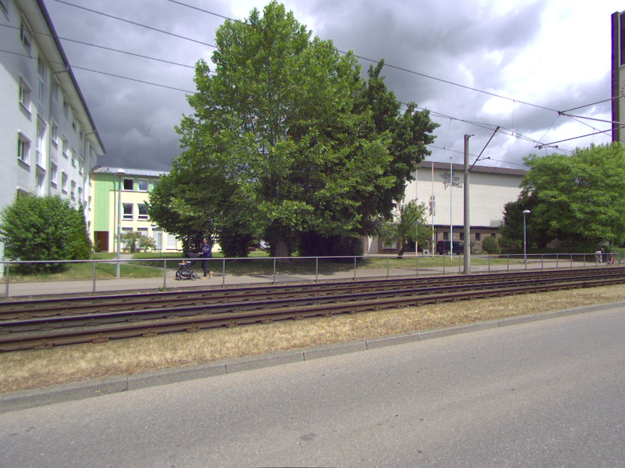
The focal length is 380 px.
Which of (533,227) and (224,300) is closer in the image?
(224,300)

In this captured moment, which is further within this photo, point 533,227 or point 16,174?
point 533,227

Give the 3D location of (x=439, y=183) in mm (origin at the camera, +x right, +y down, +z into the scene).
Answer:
(21876, -8422, 67610)

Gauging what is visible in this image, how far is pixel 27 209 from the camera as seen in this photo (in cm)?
1349

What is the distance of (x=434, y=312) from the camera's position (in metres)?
7.89

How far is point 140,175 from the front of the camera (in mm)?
44295

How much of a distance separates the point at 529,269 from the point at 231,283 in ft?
56.7

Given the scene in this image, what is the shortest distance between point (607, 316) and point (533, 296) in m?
2.93

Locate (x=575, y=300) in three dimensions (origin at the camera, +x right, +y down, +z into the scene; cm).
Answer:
(638, 155, 962)

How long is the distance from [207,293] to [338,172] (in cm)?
1068

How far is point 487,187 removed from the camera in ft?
233

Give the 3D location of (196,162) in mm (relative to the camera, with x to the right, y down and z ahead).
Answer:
(-6106, -3605, 19979)

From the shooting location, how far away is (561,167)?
41.5 metres

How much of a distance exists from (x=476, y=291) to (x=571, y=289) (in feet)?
10.6

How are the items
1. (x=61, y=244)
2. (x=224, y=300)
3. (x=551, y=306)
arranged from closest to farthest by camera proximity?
(x=551, y=306)
(x=224, y=300)
(x=61, y=244)

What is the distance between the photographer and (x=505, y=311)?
7.98 metres

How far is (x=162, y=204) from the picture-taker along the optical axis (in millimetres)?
23545

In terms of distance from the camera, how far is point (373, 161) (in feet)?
58.0

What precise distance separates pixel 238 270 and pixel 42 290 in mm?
7966

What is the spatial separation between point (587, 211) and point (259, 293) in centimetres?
3704

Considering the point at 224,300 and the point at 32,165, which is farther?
the point at 32,165

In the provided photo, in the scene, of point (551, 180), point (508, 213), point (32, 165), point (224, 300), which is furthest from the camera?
point (508, 213)

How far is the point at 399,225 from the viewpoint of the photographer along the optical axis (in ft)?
105
